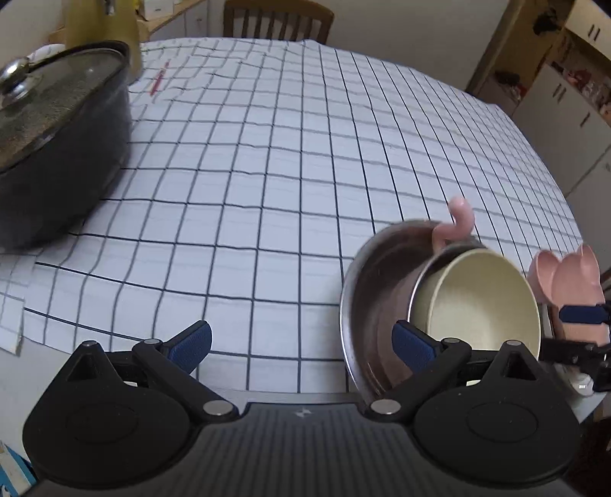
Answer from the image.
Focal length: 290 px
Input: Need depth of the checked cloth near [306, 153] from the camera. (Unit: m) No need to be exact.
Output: 0.33 m.
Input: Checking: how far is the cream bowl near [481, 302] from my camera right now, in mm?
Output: 188 mm.
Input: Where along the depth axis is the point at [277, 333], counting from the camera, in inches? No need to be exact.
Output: 9 in.
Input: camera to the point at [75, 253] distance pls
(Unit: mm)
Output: 217 mm.
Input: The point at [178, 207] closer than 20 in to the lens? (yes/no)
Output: Yes.
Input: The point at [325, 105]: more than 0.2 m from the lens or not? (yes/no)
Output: Yes.
